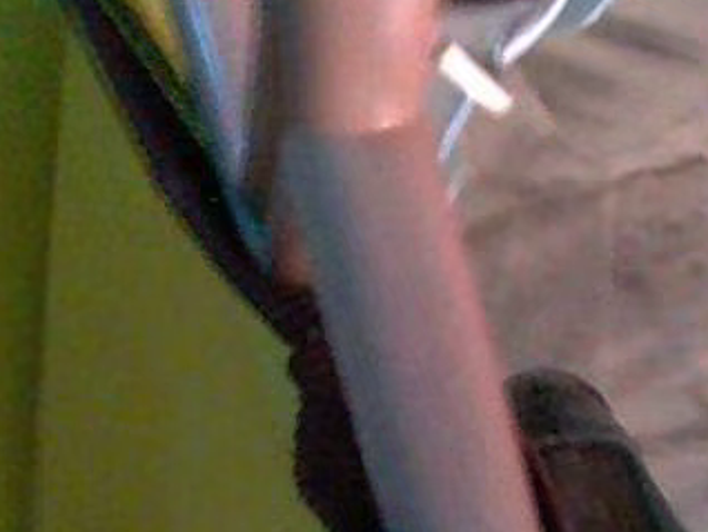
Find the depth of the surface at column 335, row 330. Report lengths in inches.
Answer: ~2.3 in
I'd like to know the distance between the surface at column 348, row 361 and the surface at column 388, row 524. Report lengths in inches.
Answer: ~0.4 in
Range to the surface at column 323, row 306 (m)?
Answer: ~0.059 m
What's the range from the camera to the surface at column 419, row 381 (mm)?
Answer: ~56 mm
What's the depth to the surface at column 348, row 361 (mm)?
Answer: ~59 mm
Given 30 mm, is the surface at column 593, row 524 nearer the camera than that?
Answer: no
